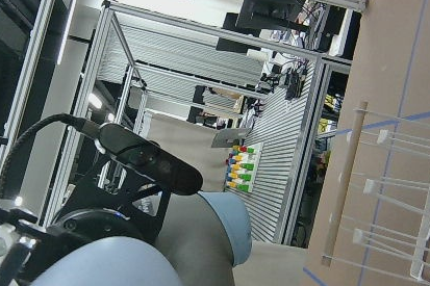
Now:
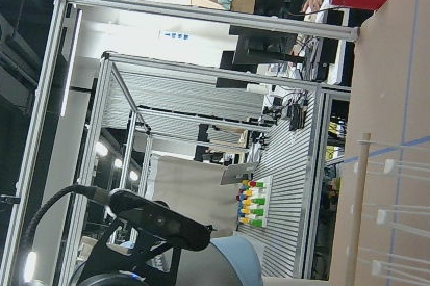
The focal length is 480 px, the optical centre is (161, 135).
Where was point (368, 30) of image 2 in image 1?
[376, 1]
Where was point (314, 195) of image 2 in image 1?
[303, 165]
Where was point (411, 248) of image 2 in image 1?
[394, 221]
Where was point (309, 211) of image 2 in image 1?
[296, 181]
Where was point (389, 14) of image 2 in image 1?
out of view
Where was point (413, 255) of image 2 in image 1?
[395, 228]
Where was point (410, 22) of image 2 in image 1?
out of view
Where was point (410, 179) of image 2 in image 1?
[402, 154]
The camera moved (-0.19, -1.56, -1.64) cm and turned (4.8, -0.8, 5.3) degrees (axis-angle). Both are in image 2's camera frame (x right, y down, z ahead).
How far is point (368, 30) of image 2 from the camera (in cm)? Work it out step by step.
Same point in image 1: (376, 1)
Lens distortion: small
Corrected for the turn = (376, 1) rotated by (-4.8, 0.8, -5.3) degrees = (368, 24)
Parallax in y = 24 - 30 = -6 px, too small to triangulate
Depth by eye ≈ 135.4 cm
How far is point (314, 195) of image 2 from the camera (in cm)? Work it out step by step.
Same point in image 1: (303, 165)
Lens distortion: small
Corrected for the turn = (303, 165) rotated by (-4.8, 0.8, -5.3) degrees = (316, 192)
Parallax in y = 192 - 195 = -3 px, too small to triangulate
Depth by eye ≈ 196.2 cm
